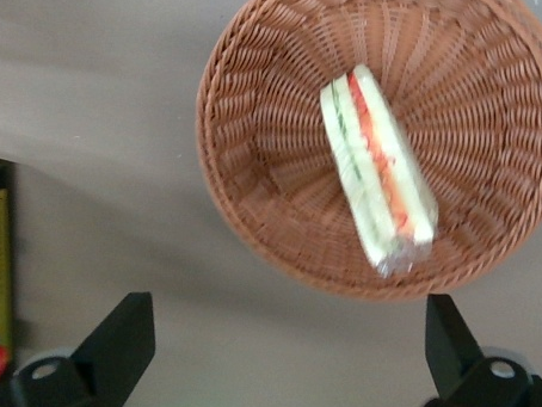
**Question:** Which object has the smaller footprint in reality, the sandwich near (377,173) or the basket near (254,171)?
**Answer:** The sandwich

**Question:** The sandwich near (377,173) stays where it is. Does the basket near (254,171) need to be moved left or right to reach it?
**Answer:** Right

